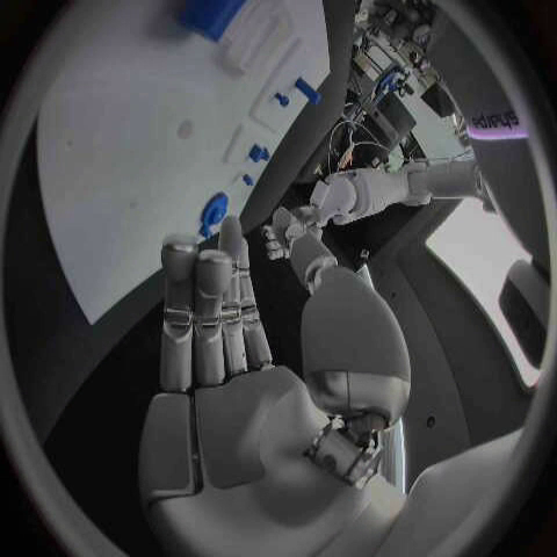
the surface at x=216, y=175 ↔ the surface at x=407, y=298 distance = 83.7 in
which farther the surface at x=149, y=247 or the surface at x=389, y=284 = the surface at x=389, y=284
the surface at x=254, y=114 camera range = 6.6 in
